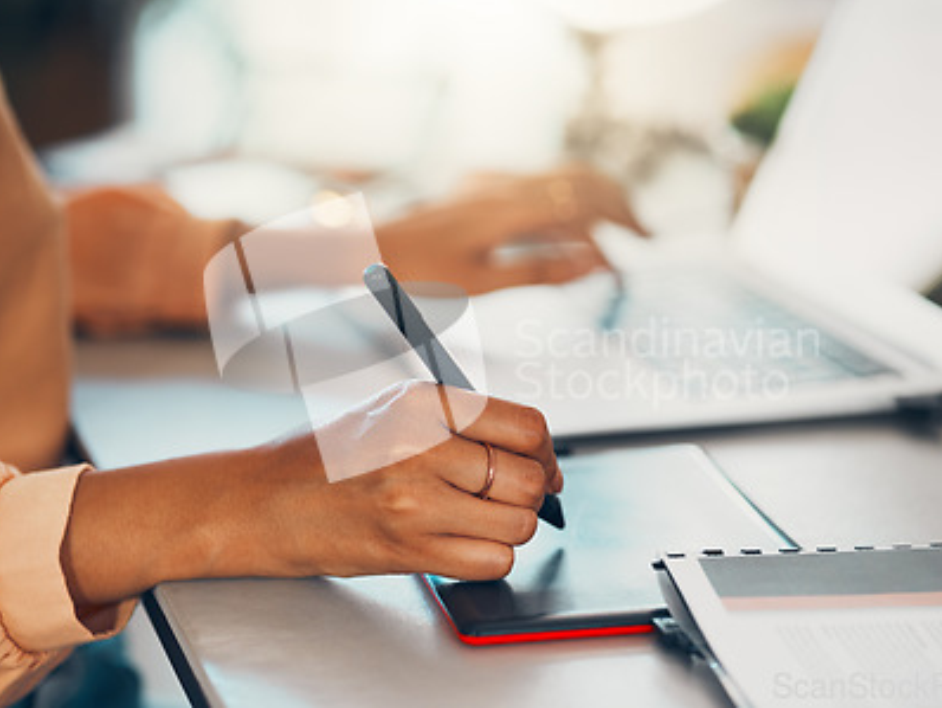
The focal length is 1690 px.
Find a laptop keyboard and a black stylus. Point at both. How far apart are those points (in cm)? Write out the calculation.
Laptop keyboard: pixel (732, 335), depth ≈ 113.7 cm
Black stylus: pixel (434, 354), depth ≈ 81.9 cm
Offset across the image ≈ 18.8 cm
Depth offset = 113.7 − 81.9 = 31.8 cm
Distance = √(offset across the image² + depth offset²) = √(18.8² + 31.8²) = 36.9 cm
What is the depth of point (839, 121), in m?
1.23
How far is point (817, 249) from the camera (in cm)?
121.2
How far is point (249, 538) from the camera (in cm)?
81.0
